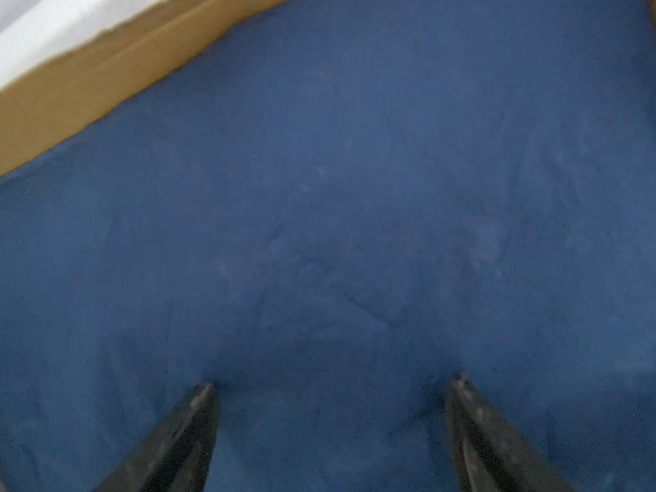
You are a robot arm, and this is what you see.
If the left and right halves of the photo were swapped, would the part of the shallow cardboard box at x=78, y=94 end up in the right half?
yes
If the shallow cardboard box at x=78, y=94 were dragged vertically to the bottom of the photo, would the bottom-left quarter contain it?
yes
